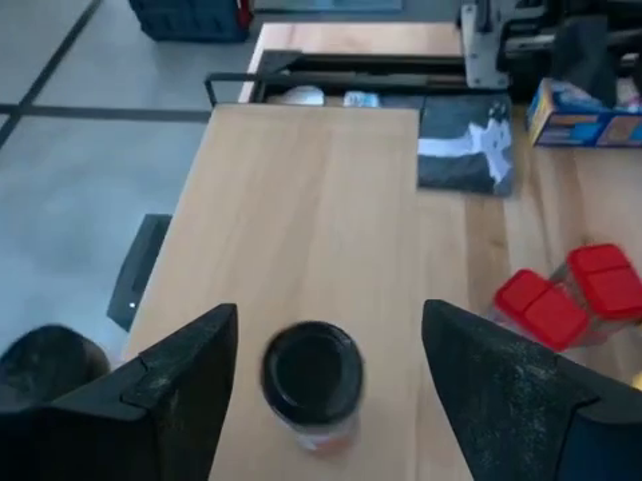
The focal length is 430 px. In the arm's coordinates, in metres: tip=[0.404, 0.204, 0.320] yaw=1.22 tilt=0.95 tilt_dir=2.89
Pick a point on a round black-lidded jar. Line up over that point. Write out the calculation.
Round black-lidded jar: at (310, 376)
Going straight down, the gripper lands at: (342, 399)
Gap right in the image ~ -0.013 m
Gap up in the image ~ 0.009 m
Image right, in the arm's axes = (cos(yaw), sin(yaw)) = (cos(1.22), sin(1.22)) = (0.344, 0.939)
Image up, in the arm's axes = (-sin(yaw), cos(yaw)) = (-0.939, 0.344)
Move = gap right * image right + gap up * image up = -0.013 * (0.344, 0.939) + 0.009 * (-0.939, 0.344) = (-0.013, -0.009) m
Goal = tip + move = (0.404, 0.204) + (-0.013, -0.009) = (0.391, 0.195) m
Distance to move = sqrt((-0.013)**2 + (-0.009)**2) = 0.016 m
Lined up to begin with (within 0.02 m)? 0.016 < 0.02, so yes
